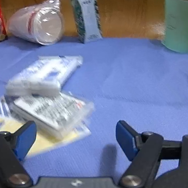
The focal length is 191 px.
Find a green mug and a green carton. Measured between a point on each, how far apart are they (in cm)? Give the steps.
Green mug: at (182, 24), depth ≈ 29.0 cm
Green carton: at (86, 12), depth ≈ 36.8 cm
Gap in the image plane ≈ 17.4 cm
Depth gap = 36.8 − 29.0 = 7.8 cm
Total distance = √(gap in the image plane² + depth gap²) = √(17.4² + 7.8²) = 19.1 cm
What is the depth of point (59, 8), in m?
0.452
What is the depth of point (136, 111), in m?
0.189
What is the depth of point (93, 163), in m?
0.144
